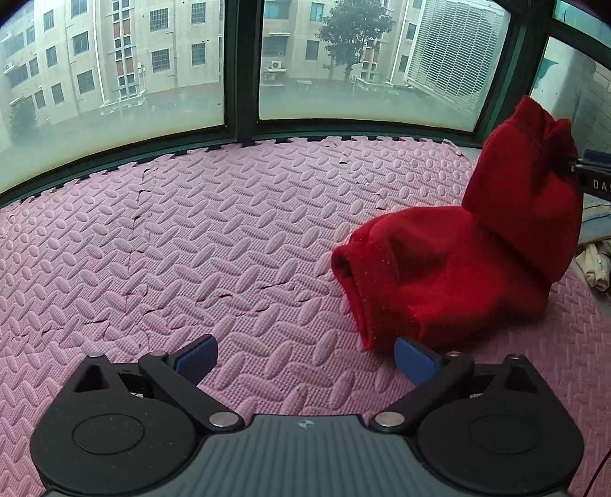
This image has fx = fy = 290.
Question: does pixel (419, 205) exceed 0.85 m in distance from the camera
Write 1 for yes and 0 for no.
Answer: 0

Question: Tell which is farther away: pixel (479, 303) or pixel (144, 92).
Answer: Pixel (144, 92).

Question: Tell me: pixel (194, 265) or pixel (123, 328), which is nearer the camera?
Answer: Pixel (123, 328).

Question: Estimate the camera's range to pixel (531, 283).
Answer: ~0.221 m.

